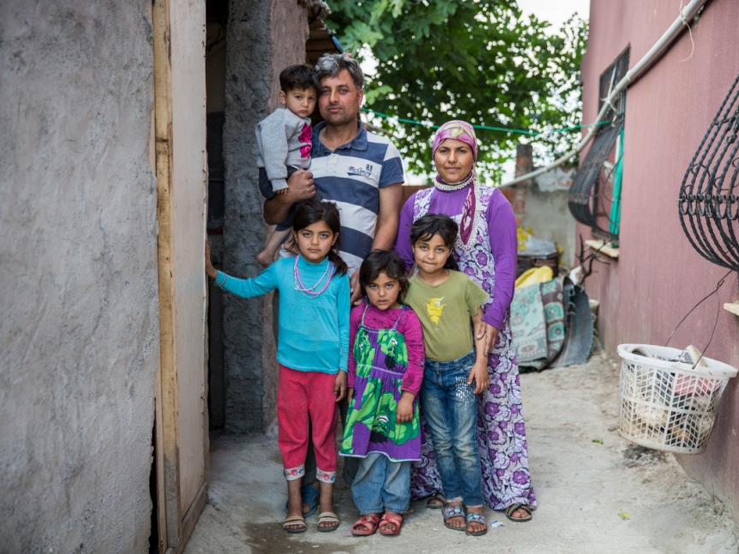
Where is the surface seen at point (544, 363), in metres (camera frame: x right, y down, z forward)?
(1.52, 0.75, 6.56)

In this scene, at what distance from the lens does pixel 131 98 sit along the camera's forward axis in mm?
2124

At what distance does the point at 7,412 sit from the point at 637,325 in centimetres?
451

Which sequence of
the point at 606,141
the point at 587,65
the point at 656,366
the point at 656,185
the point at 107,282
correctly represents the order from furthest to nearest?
1. the point at 587,65
2. the point at 606,141
3. the point at 656,185
4. the point at 656,366
5. the point at 107,282

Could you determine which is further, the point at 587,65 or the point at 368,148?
the point at 587,65

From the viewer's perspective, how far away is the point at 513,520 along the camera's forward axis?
130 inches

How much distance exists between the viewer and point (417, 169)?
11981mm

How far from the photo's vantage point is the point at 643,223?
5.18 m

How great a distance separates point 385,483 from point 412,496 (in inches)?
14.9

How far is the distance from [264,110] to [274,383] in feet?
5.01

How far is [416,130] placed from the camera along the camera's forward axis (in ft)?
37.0

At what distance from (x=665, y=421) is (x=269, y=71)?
2587 millimetres

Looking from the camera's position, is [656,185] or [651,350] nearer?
[651,350]

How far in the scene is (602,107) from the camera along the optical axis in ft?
24.1

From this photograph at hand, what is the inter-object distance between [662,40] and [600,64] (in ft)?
12.8

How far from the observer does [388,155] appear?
320cm

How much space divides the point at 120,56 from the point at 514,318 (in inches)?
216

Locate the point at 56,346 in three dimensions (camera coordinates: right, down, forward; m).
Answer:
(-0.71, 0.16, 1.71)

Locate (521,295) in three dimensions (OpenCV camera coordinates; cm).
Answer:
(145, 18, 716)

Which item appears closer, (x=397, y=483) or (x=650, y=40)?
(x=397, y=483)

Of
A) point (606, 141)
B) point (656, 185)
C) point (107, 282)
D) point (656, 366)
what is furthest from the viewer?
point (606, 141)

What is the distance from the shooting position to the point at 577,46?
12.3m

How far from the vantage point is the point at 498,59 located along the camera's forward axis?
11.6m
